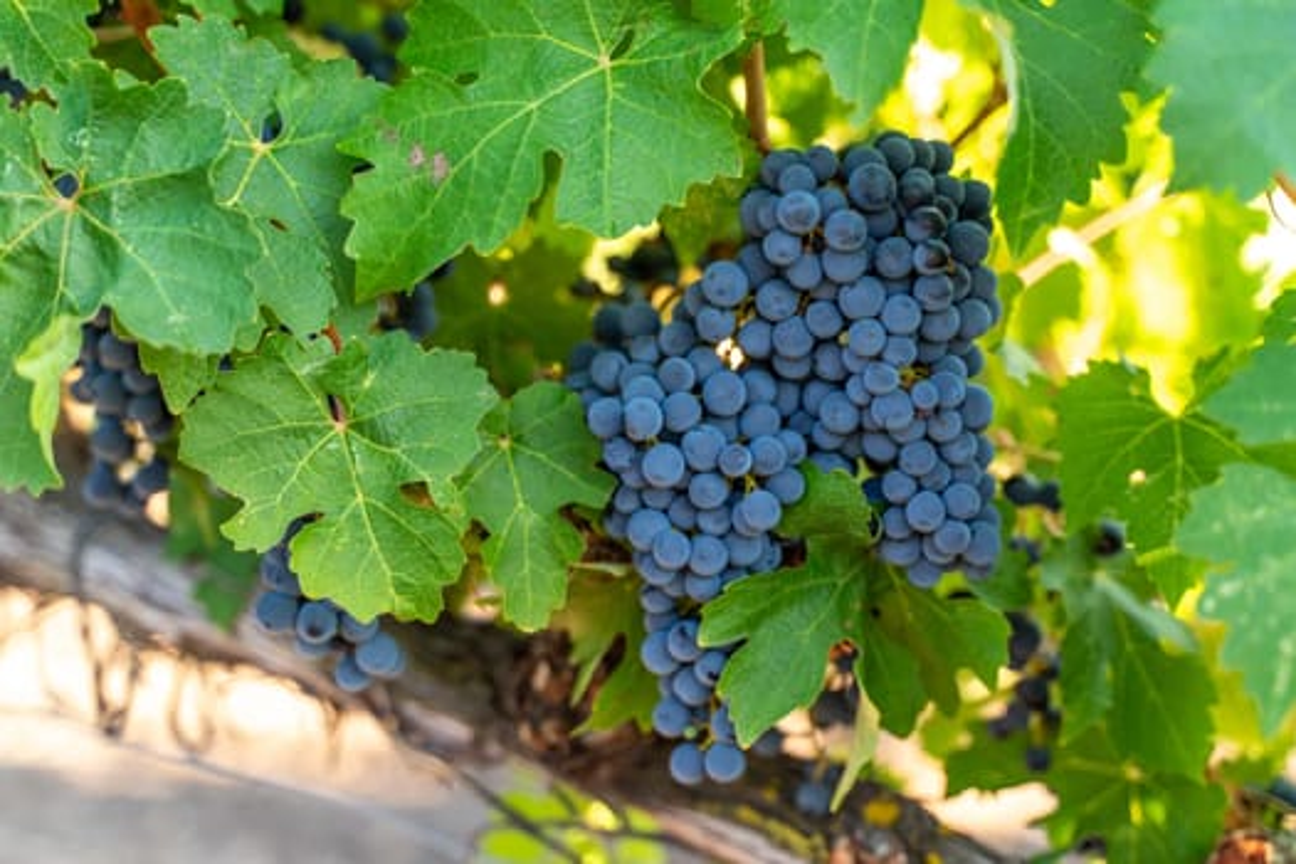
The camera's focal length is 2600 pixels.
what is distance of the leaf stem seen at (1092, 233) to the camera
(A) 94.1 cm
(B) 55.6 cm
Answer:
A
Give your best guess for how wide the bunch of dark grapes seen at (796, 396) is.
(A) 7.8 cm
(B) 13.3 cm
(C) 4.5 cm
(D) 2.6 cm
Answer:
B
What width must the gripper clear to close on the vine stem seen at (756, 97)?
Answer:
0.7 cm.
